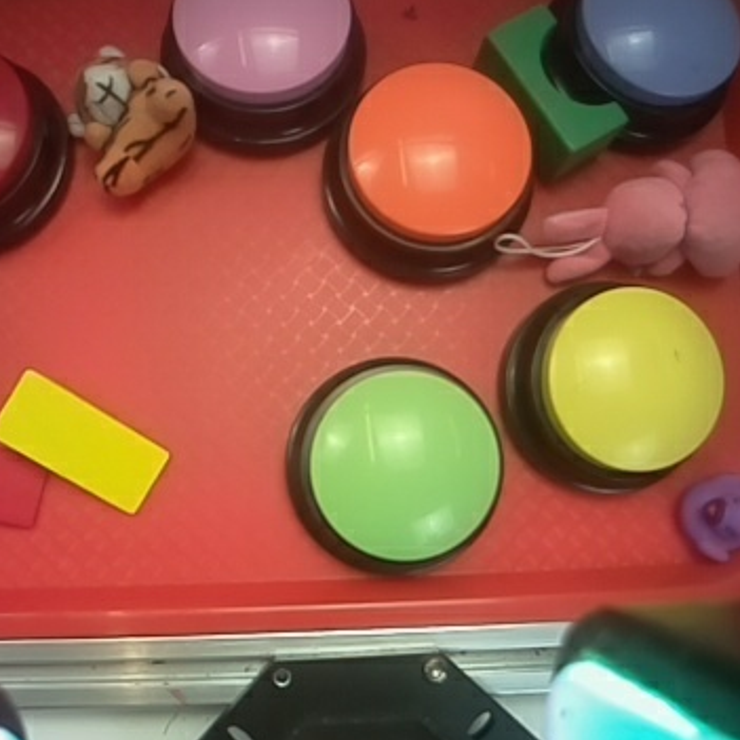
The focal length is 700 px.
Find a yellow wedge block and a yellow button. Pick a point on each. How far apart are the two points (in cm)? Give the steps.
Yellow wedge block: at (49, 424), depth ≈ 26.8 cm
Yellow button: at (635, 382), depth ≈ 25.8 cm
Offset in the image plane ≈ 22.3 cm
Depth offset = 26.8 - 25.8 = 1.0 cm
Total distance = √(offset in the image plane² + depth offset²) = √(22.3² + 1.0²) = 22.3 cm
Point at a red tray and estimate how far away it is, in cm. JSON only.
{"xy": [195, 308], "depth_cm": 28.9}
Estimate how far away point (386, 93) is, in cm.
26.5
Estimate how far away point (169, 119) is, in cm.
25.8
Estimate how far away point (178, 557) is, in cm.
28.5
